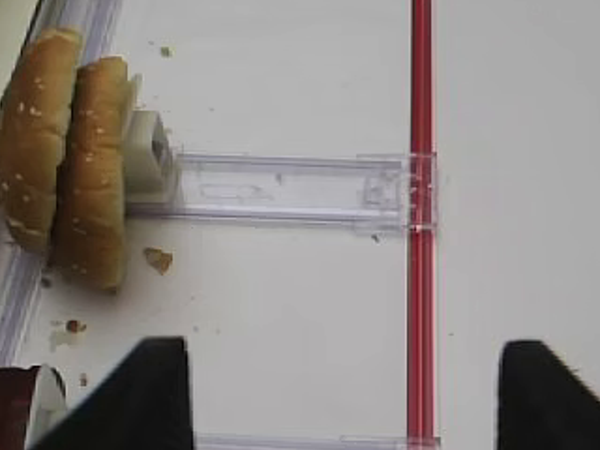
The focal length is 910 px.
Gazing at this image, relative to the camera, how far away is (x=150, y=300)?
0.380m

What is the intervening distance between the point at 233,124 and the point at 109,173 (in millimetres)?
109

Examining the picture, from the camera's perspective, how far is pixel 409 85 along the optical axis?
0.435m

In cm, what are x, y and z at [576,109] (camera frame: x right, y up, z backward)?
(13.0, 5.4, -42.2)

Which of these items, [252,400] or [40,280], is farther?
[40,280]

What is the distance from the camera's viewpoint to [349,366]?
0.360 meters

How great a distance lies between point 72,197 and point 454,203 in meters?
0.163

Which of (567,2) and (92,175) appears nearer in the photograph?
(92,175)

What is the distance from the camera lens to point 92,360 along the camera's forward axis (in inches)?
14.46

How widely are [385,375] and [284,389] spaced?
3.9cm

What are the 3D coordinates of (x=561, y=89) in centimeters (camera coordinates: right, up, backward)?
(12.5, 6.5, -42.9)

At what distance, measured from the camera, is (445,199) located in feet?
1.309

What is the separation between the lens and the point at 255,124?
0.426 meters

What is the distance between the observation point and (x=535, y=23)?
0.453 metres

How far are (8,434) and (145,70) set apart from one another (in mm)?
208

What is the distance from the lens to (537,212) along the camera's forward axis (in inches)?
15.45

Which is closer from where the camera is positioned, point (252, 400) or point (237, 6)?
point (252, 400)
